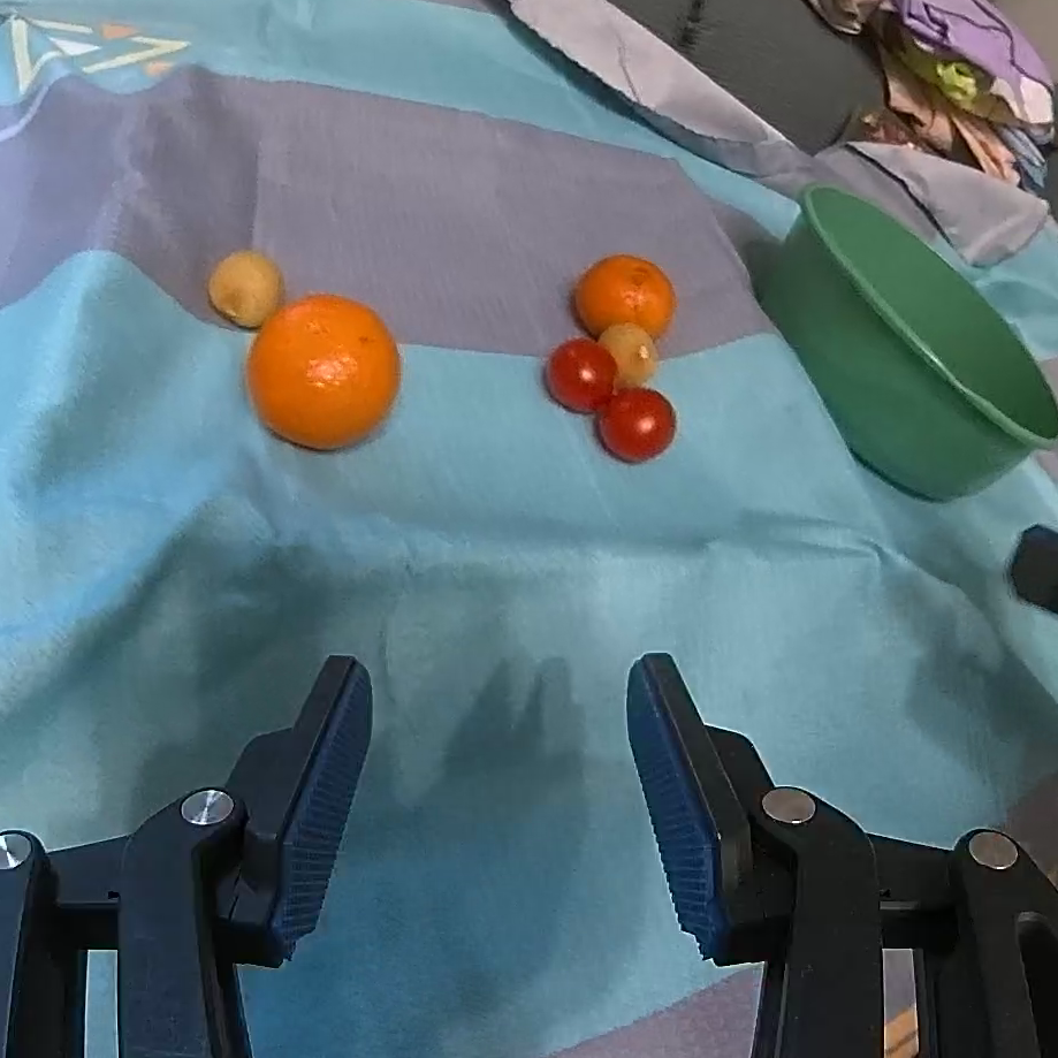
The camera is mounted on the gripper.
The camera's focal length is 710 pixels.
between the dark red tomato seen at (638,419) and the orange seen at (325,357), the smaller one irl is the dark red tomato.
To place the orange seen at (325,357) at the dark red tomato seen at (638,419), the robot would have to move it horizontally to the right in the image.
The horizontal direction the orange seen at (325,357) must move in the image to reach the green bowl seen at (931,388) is right.
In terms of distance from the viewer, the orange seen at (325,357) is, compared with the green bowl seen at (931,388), closer.
